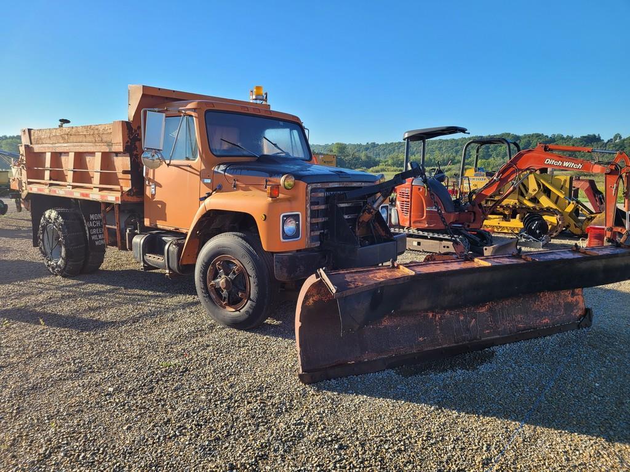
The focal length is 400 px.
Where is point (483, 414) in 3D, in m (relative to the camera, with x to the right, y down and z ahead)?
(1.20, 1.27, 2.87)

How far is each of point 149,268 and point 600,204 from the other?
35.8ft

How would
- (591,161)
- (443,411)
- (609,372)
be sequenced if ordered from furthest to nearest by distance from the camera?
1. (591,161)
2. (609,372)
3. (443,411)

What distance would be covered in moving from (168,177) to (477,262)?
385 cm

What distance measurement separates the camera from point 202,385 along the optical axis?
324 centimetres

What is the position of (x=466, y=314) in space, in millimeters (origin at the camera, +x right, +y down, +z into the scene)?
(1422, 744, 3809)

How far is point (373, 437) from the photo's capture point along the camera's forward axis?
262 cm

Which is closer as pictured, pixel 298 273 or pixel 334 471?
pixel 334 471

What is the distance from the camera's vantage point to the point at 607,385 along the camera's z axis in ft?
10.6

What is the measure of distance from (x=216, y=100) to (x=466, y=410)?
198 inches

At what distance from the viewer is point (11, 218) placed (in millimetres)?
15180

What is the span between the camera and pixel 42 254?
23.1 ft

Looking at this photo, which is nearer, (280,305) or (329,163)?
(280,305)

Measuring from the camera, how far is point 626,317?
477cm

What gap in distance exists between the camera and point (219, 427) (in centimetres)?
270

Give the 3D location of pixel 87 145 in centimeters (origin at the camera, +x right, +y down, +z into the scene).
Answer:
(-353, -141, 627)

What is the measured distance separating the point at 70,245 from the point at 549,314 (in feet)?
22.1

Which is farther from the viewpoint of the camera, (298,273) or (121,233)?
(121,233)

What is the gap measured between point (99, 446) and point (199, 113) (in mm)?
3589

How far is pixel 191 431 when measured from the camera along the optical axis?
2658 millimetres

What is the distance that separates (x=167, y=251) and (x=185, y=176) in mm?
966

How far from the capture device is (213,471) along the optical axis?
91.0 inches

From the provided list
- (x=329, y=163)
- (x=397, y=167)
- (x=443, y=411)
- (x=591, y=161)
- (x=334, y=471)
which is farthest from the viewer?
(x=397, y=167)
